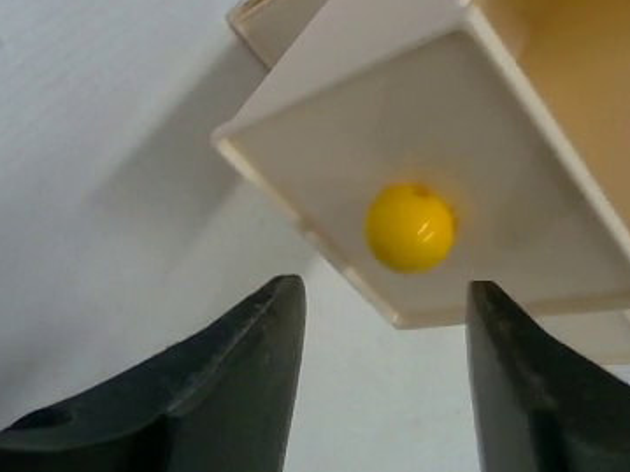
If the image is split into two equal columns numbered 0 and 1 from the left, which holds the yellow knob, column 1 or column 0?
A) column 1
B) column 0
A
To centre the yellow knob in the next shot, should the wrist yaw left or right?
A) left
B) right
B
